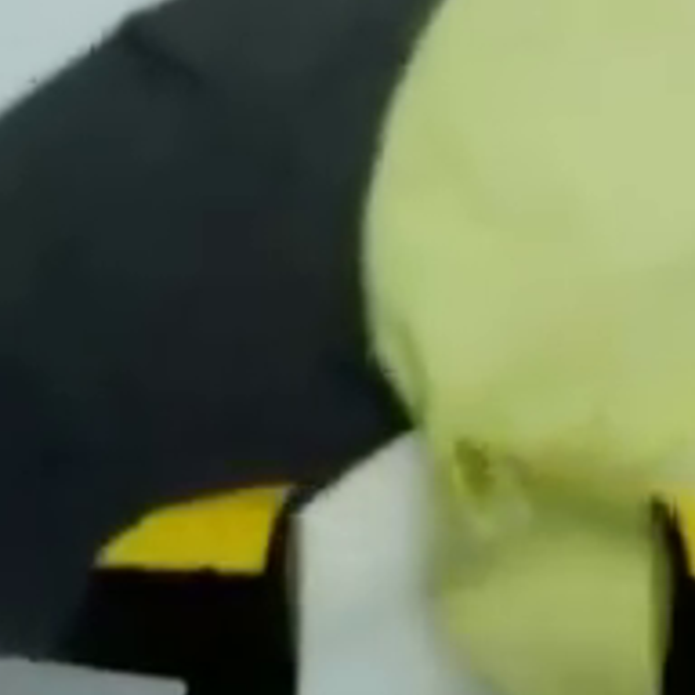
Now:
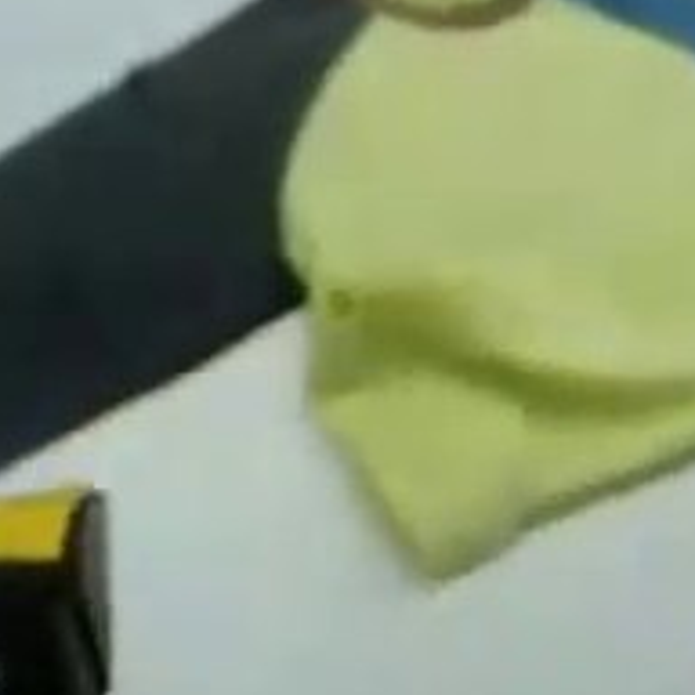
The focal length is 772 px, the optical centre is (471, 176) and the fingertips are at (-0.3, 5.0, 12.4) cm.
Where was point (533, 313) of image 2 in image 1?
[694, 391]
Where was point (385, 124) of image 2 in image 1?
[507, 100]
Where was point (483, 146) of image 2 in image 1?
[643, 148]
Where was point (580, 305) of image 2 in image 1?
out of view
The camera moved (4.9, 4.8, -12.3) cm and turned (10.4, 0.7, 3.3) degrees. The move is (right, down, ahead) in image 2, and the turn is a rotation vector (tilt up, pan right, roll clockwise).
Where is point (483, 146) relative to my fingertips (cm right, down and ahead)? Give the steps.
Match in image 1: (643, 148)
Lens distortion: small
Corrected for the turn = (643, 148) rotated by (-10.4, -0.7, -3.3) degrees = (637, 279)
Shift in x = 637 - 483 = 154 px
Pixels from centre = 637 - 471 = 166 px
Depth = (focal length * move right - pixels from centre * move ahead) / shift = (772 * 4.9 - 166 * (-12.3)) / 154 = (3782.8 - (-2041.8)) / 154 = 5824.6 / 154 = 37.8 cm
Right of the camera = (x - centre x) * depth / focal length = (483 - 471) * 37.8 / 772 = 0.6 cm
Down from the camera = (y - centre y) * depth / focal length = (146 - 176) * 37.8 / 772 = -1.5 cm
Offset = (right, down, depth) - fingertips = (0.6, -1.5, 37.8) - (-0.3, 5.0, 12.4) = (0.9, -6.5, 25.4) cm
Would the fingertips close on that exact spot? no
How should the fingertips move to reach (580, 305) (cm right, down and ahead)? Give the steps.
Match in image 1: out of view, so can't triangulate
Estimated depth: about 32.5 cm
Right of the camera = (x - centre x) * depth / focal length = (580 - 471) * 32.5 / 772 = 4.6 cm
Down from the camera = (y - centre y) * depth / focal length = (305 - 176) * 32.5 / 772 = 5.4 cm
Offset = (right, down, depth) - fingertips = (4.6, 5.4, 32.5) - (-0.3, 5.0, 12.4) = (4.9, 0.4, 20.1) cm
Would the fingertips close on that exact spot? no
